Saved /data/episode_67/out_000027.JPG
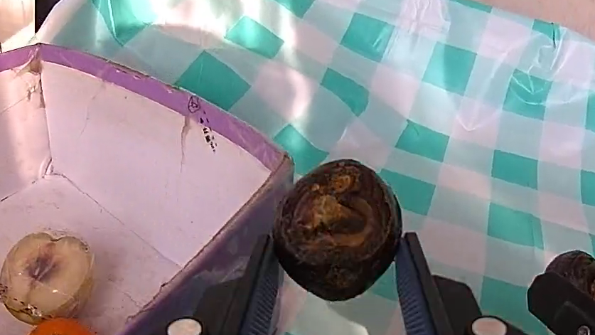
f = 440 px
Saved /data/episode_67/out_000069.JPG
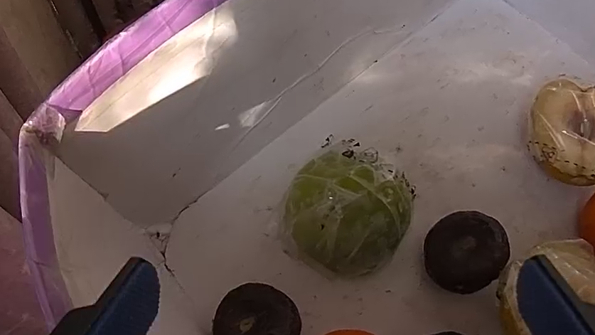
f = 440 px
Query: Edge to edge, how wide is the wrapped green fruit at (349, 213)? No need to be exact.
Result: 0.06 metres
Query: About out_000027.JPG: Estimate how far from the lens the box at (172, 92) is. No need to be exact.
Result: 0.24 metres
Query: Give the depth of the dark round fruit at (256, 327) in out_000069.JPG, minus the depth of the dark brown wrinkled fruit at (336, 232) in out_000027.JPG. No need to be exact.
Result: 0.07 metres
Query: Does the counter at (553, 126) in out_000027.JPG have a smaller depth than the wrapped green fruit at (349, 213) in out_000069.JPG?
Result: No
